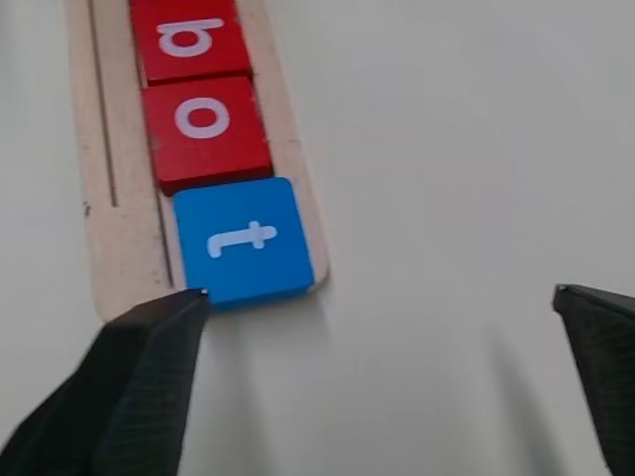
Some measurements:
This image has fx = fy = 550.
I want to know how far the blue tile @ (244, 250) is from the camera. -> 14.6 cm
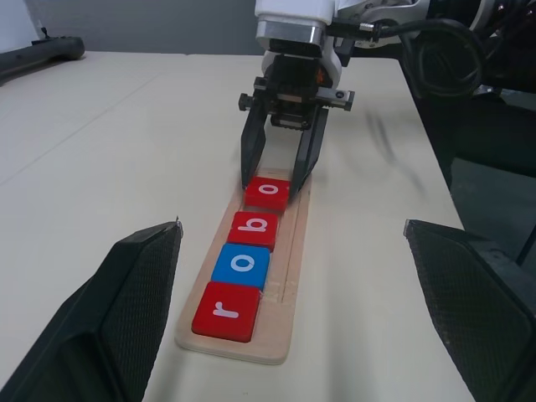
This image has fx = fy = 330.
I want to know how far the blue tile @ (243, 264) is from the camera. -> 19.9 cm
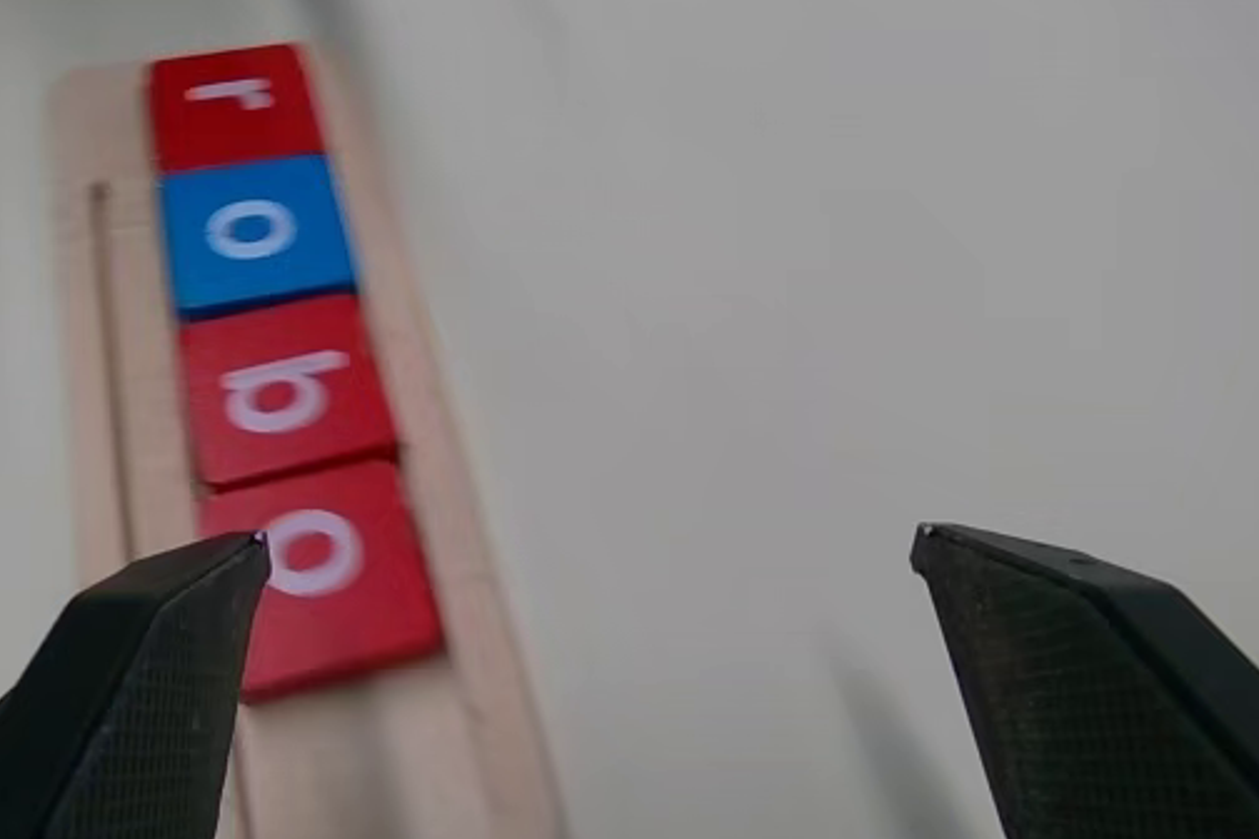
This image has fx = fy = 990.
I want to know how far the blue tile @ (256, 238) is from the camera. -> 17.3 cm
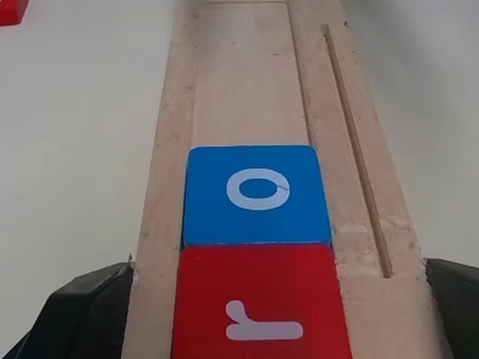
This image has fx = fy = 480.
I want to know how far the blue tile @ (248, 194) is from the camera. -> 10.8 cm
